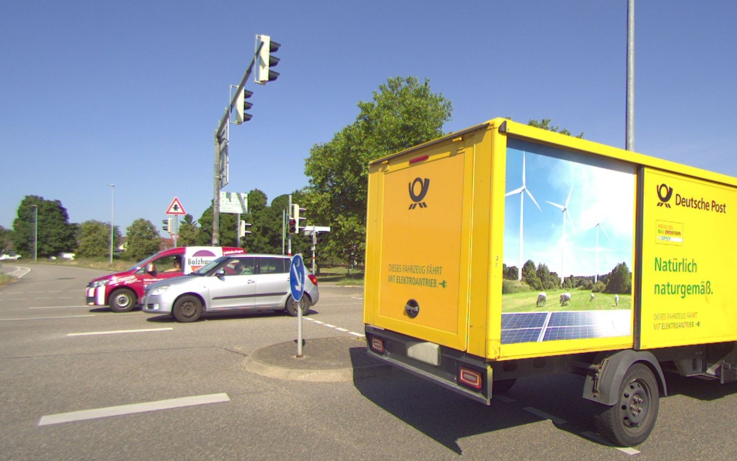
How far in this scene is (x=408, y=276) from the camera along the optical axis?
8.76ft

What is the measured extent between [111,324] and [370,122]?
28.6 feet

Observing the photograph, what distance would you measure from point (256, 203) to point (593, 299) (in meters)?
74.5

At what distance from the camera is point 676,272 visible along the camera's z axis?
153 inches

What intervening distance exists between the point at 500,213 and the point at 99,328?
8.22m

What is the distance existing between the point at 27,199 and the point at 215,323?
86643 millimetres

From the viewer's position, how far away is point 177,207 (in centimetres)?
2161

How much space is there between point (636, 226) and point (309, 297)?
102 inches

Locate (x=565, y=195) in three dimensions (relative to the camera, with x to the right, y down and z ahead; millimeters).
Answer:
(1408, -241, 3333)

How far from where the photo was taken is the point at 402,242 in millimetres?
2691

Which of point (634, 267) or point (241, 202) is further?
point (241, 202)

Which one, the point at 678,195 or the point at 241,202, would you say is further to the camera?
the point at 241,202

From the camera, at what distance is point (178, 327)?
358 inches

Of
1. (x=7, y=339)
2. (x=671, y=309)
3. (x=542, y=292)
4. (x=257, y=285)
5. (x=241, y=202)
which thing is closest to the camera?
(x=542, y=292)

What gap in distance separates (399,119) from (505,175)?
0.83 m

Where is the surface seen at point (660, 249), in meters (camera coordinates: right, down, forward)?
(2.42, 0.15, 3.80)

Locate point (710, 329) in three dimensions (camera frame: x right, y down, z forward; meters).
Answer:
(3.20, 0.89, 4.26)

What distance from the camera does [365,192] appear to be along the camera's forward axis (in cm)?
272

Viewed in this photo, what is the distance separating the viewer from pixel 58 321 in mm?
10133

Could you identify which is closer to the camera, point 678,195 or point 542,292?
point 542,292

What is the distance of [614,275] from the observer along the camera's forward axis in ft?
11.5

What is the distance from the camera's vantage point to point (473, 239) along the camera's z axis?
9.62 ft

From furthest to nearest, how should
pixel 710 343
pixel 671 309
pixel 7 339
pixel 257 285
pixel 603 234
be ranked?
pixel 257 285 → pixel 7 339 → pixel 710 343 → pixel 671 309 → pixel 603 234
